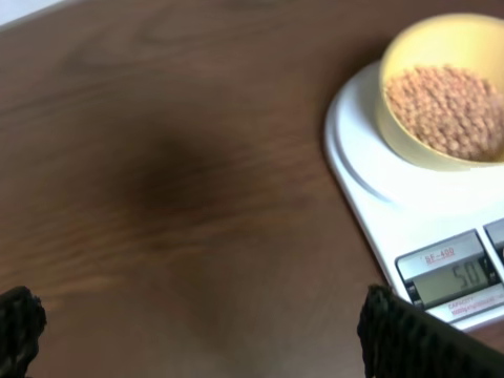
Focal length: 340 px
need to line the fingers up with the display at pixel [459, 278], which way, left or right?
To bring the tool in line with the display at pixel [459, 278], nudge it right.
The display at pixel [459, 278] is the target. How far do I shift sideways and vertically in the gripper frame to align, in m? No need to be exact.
To center the display at pixel [459, 278] on the tool axis, the gripper moves 0.19 m right and 0.10 m down.
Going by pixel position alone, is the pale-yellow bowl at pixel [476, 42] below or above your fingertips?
The pale-yellow bowl at pixel [476, 42] appears above the fingertips in the photo.
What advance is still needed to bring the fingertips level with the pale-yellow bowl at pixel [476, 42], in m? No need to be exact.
The axial distance from the jaws to the pale-yellow bowl at pixel [476, 42] is 0.20 m.
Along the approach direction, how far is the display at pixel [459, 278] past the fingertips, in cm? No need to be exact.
Along the gripper's pointing direction, the display at pixel [459, 278] lies ahead of the fingertips by 12 cm.
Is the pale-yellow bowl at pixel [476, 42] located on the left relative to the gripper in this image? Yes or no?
No
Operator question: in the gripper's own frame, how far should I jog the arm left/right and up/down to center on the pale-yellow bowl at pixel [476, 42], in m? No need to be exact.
Aligning the claw with the pale-yellow bowl at pixel [476, 42] in the gripper frame takes 0.20 m right and 0.06 m up.
